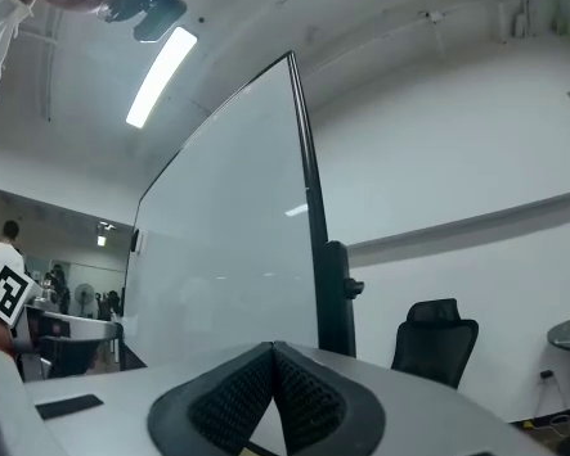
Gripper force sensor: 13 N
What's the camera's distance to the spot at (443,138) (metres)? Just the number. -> 1.23
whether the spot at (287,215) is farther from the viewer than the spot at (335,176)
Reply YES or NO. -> NO.
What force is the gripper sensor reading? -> 13 N
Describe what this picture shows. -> A gripper's dark, textured fingers reach over a pale tabletop in a white-walled room with a large framed whiteboard and a black office chair behind it.
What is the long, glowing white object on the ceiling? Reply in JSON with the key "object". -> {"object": "ceiling light"}
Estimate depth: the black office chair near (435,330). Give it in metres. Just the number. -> 0.91
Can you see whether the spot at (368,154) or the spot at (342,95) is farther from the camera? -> spot at (342,95)
